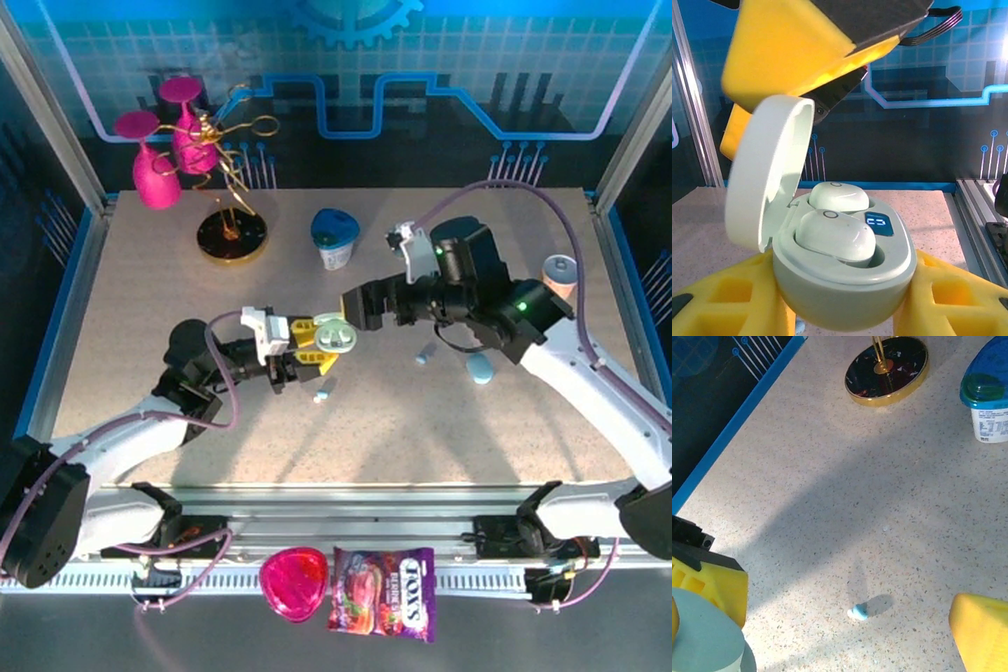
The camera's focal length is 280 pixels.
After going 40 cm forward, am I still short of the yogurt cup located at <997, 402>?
No

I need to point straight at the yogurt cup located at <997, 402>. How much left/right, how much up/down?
Move 20.5 cm right and 4.3 cm up.

